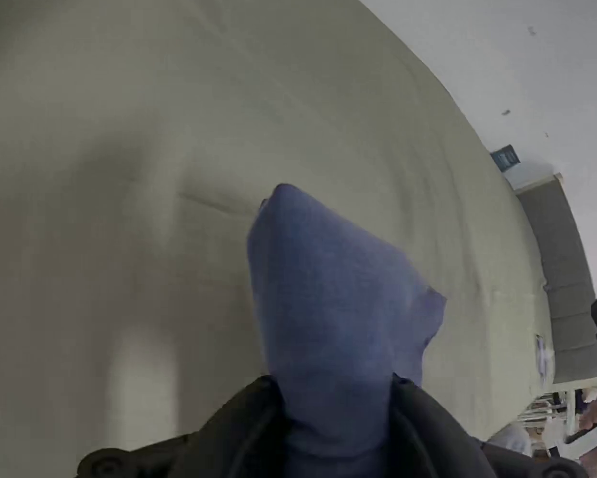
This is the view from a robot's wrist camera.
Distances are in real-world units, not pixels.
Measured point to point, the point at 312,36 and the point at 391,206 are 26.9 cm apart.
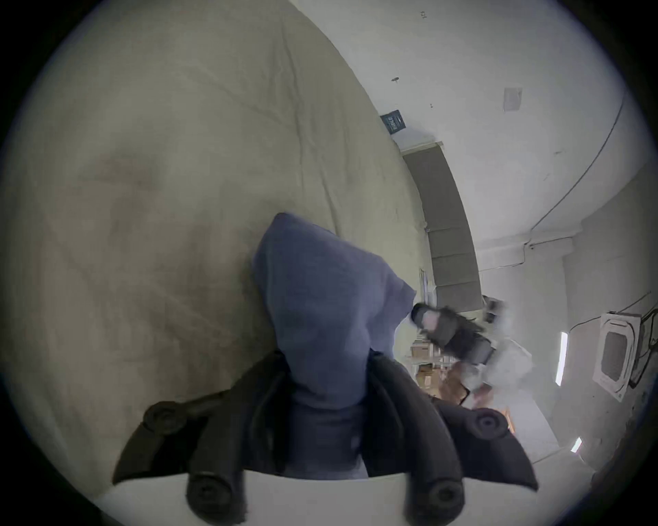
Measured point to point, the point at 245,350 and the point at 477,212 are 314.6 cm apart.
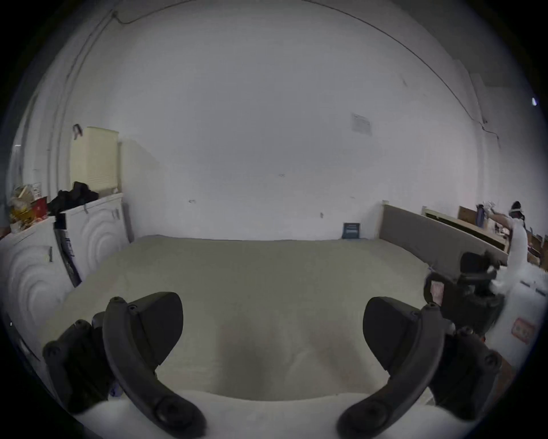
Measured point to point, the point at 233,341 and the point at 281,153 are 108.7 cm apart.
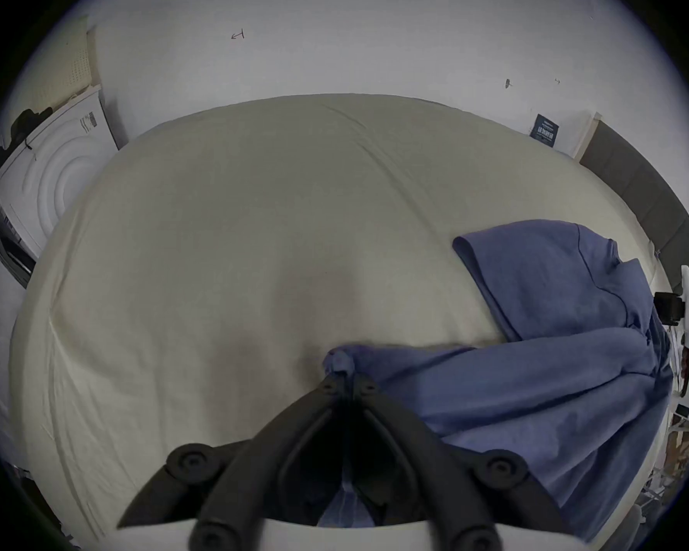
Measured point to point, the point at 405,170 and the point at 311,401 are 23.7 cm apart.
